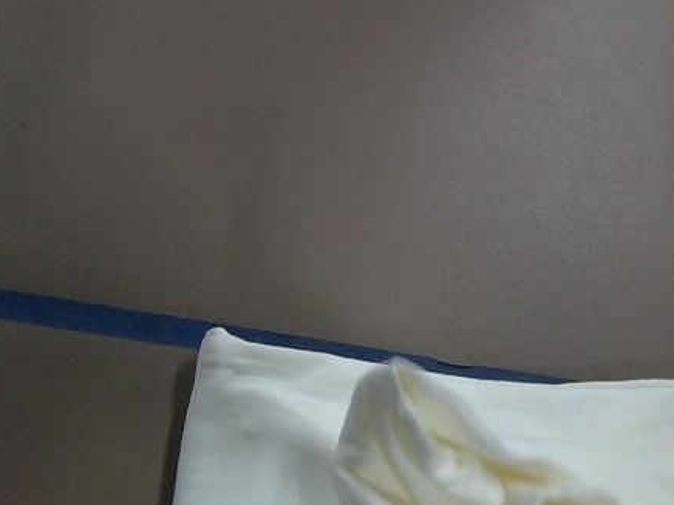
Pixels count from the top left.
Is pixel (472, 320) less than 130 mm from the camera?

No.

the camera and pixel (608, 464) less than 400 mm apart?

Yes.

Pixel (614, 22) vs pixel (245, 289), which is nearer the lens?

pixel (245, 289)

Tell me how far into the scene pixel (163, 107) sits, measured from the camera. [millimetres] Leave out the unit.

277

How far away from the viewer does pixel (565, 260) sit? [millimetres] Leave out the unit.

278

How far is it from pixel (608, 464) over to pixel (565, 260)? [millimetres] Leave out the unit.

78

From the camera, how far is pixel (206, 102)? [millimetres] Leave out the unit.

279

